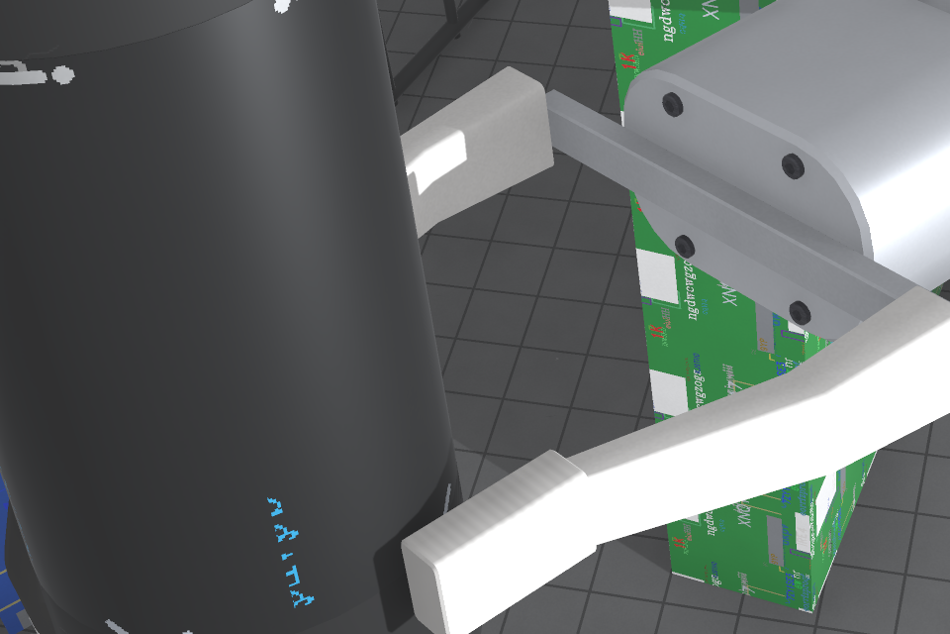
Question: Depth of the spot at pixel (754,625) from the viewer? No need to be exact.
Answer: 78 cm

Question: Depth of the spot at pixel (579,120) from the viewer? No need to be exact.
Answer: 45 cm

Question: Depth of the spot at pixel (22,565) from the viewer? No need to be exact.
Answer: 65 cm

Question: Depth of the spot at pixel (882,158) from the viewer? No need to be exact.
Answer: 40 cm

